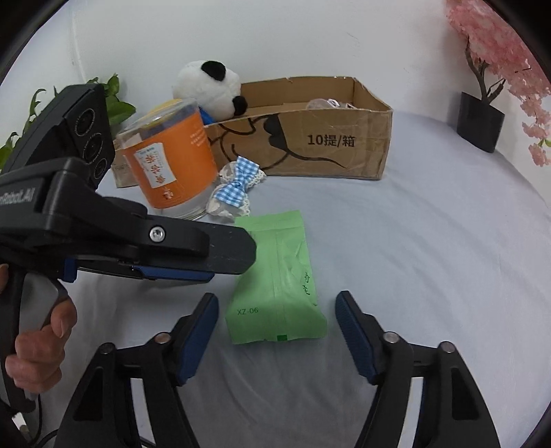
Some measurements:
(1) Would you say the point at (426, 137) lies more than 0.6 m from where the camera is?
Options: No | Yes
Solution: No
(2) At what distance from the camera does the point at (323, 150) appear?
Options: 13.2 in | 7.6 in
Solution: 7.6 in
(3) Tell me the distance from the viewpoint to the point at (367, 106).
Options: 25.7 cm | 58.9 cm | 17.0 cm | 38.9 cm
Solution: 25.7 cm
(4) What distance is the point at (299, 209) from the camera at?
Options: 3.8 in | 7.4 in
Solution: 7.4 in
